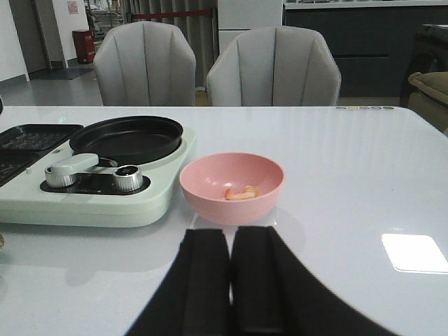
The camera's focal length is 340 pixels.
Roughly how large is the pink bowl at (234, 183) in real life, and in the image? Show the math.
Real span ≈ 11.3 cm
Opposite edges: (182, 189), (281, 189)
Span in pixels = 281 − 182 = 99 px
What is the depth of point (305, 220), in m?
0.438
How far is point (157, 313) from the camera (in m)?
0.070
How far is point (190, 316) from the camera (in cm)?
7.1
